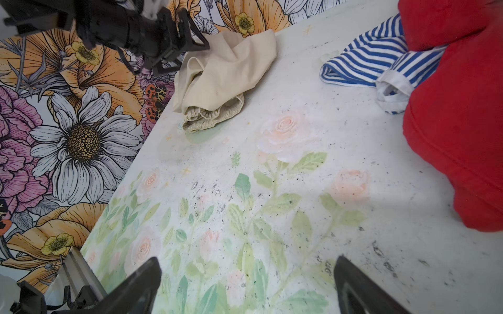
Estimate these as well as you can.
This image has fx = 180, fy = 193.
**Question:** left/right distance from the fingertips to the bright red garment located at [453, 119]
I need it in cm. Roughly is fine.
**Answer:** right 14 centimeters

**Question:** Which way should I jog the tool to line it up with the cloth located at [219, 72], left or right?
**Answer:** left

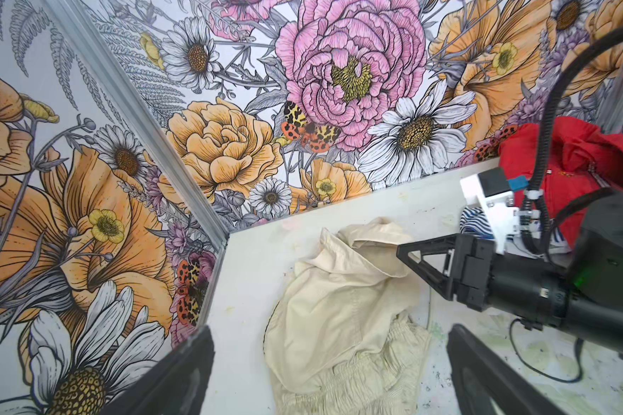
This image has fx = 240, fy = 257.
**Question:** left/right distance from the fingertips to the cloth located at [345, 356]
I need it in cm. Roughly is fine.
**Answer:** right 2 centimeters

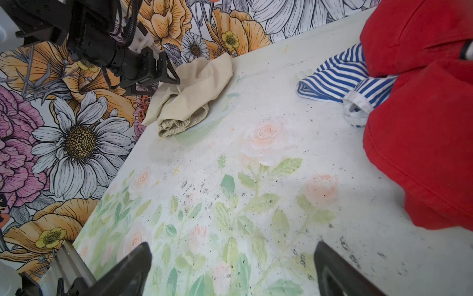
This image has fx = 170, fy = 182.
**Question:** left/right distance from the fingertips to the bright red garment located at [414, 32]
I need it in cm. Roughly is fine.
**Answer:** right 21 centimeters

